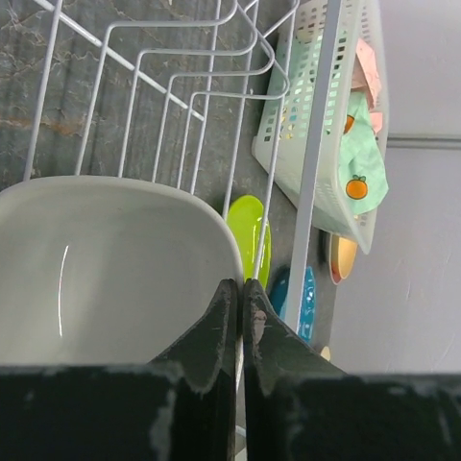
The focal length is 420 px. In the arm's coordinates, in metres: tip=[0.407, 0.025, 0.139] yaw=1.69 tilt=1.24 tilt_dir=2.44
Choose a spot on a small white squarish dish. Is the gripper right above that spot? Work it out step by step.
Small white squarish dish: pixel (99, 256)
Where the gripper would land: (135, 269)
Error right in the image ≈ -0.004 m
Error up in the image ≈ 0.005 m
Image right, in the arm's axes = (cos(yaw), sin(yaw)) = (cos(1.69), sin(1.69)) = (-0.119, 0.993)
Image up, in the arm's axes = (-sin(yaw), cos(yaw)) = (-0.993, -0.119)
Move = error right · image right + error up · image up = -0.004 · (-0.119, 0.993) + 0.005 · (-0.993, -0.119) = (-0.004, -0.005) m
Goal = tip + move = (0.407, 0.025) + (-0.004, -0.005) = (0.403, 0.020) m
Length of the move = √((-0.004)² + (-0.005)²) = 0.006 m
Lined up (within 0.02 m)? 0.006 < 0.02, so yes
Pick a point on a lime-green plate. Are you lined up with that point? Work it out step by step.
Lime-green plate: pixel (246, 211)
Where the gripper would land: (135, 269)
Error right in the image ≈ 0.259 m
Error up in the image ≈ -0.013 m (measured parallel to the ground, though from here the point appears above the landing spot)
Image right, in the arm's axes = (cos(yaw), sin(yaw)) = (cos(1.69), sin(1.69)) = (-0.119, 0.993)
Image up, in the arm's axes = (-sin(yaw), cos(yaw)) = (-0.993, -0.119)
Move = error right · image right + error up · image up = 0.259 · (-0.119, 0.993) + (-0.013) · (-0.993, -0.119) = (-0.018, 0.259) m
Goal = tip + move = (0.407, 0.025) + (-0.018, 0.259) = (0.389, 0.284) m
Length of the move = √((-0.018)² + 0.259²) = 0.260 m
Lined up (within 0.02 m)? 0.260 ≥ 0.02, so no
